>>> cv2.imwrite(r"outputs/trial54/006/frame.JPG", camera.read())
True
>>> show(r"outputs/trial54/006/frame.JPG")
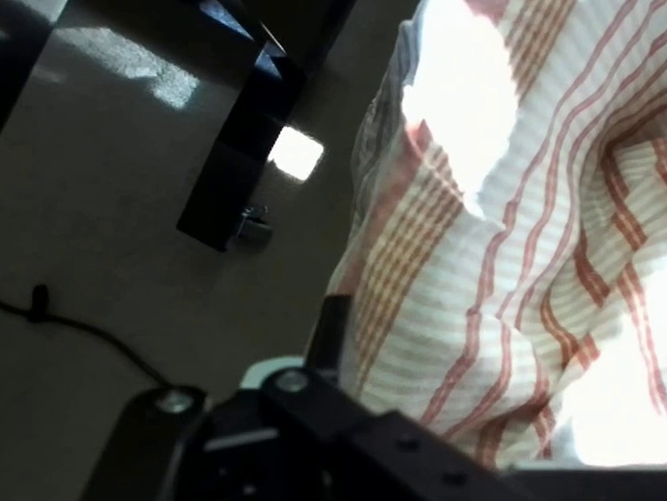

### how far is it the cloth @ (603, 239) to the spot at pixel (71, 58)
Roughly 98.5 cm.

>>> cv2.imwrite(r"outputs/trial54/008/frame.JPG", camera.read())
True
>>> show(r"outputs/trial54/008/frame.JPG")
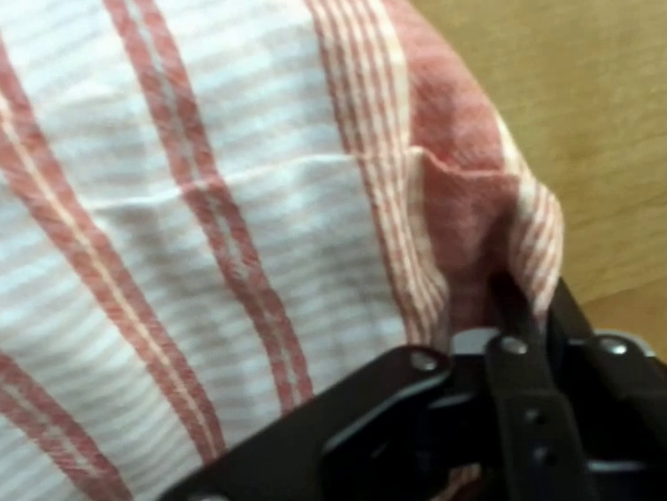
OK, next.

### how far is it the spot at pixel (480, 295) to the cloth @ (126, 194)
Roughly 8.4 cm.

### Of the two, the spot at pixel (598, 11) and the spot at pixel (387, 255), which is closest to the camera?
The spot at pixel (387, 255).

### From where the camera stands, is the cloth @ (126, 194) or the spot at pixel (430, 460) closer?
The spot at pixel (430, 460).

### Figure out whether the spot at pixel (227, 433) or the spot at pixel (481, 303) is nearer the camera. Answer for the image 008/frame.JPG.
The spot at pixel (481, 303).

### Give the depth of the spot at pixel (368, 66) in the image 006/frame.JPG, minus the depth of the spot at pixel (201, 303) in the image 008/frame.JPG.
84.3 cm.

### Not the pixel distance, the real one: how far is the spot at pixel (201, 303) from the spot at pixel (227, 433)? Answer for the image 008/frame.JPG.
Roughly 4.1 cm.

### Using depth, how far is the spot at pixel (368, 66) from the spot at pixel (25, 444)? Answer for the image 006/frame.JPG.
Roughly 81.8 cm.

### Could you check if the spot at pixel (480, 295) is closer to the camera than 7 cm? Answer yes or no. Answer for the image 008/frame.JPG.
No.

